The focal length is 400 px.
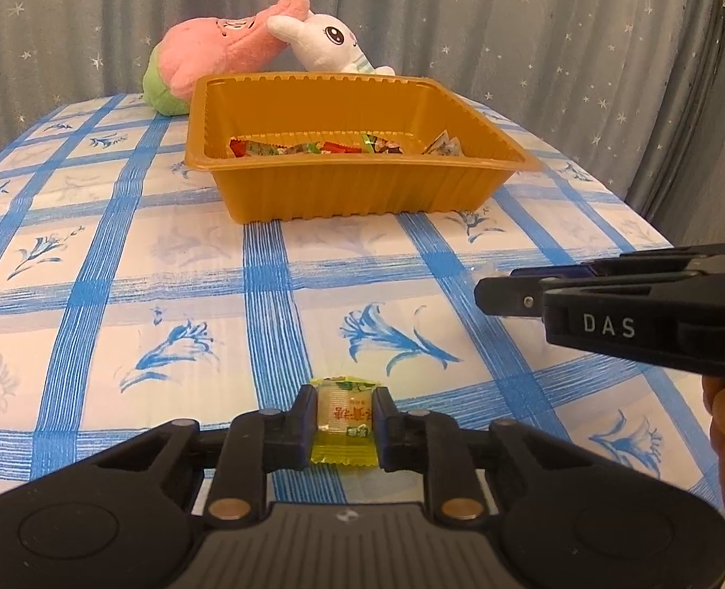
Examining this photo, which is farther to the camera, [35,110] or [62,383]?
[35,110]

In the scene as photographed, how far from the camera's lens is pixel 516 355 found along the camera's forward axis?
0.215m

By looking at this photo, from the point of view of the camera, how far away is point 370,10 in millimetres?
602

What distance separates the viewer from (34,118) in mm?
523

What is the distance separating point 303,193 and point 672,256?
22.7 centimetres

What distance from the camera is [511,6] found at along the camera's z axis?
2.130 ft

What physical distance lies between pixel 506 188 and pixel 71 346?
399 millimetres

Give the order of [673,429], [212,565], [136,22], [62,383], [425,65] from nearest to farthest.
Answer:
[212,565] → [62,383] → [673,429] → [136,22] → [425,65]

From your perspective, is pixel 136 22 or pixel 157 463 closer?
pixel 157 463

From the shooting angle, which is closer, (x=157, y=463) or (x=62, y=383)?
(x=157, y=463)

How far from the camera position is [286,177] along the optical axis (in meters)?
0.244

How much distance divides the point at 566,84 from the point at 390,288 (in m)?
1.009

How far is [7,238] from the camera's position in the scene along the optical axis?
22.4 centimetres

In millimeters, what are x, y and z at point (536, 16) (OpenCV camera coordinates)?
(390, -610, 657)

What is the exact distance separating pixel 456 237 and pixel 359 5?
57.9 centimetres

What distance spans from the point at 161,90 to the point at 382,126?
275 mm

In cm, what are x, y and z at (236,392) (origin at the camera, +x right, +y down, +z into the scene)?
(-5.8, 4.6, 17.4)

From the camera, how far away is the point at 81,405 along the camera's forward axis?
150 millimetres

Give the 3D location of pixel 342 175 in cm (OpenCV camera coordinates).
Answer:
(-1.3, -7.9, 25.5)

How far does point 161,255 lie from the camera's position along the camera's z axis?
236mm

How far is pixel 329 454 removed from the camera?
0.135m

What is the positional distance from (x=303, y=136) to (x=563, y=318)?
0.341m

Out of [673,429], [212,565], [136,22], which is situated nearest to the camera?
[212,565]
